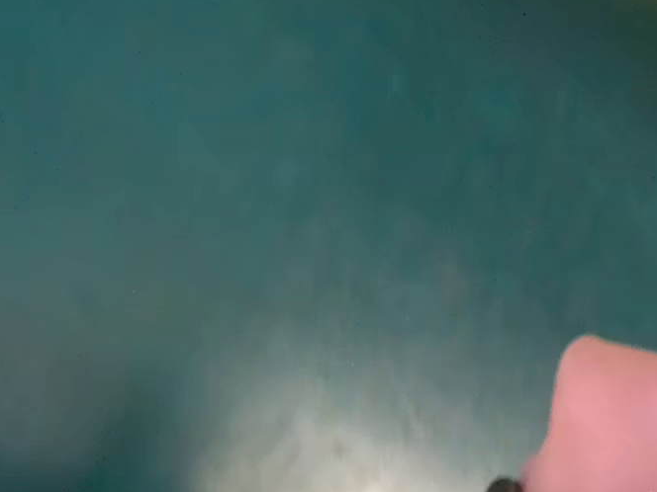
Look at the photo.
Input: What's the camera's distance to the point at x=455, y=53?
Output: 9.9in
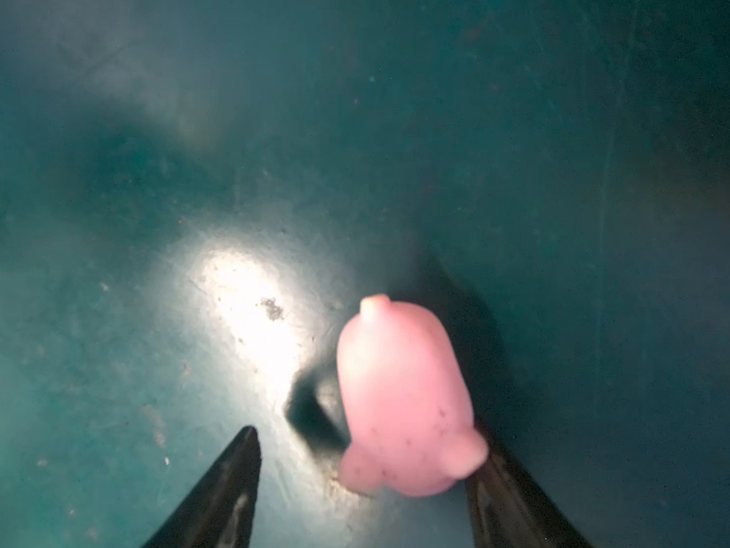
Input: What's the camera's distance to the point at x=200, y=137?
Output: 4.2in
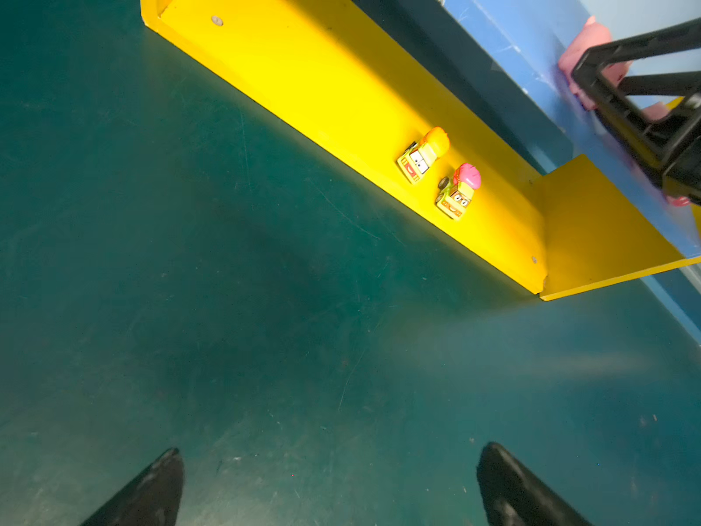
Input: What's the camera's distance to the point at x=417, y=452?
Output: 9.2in
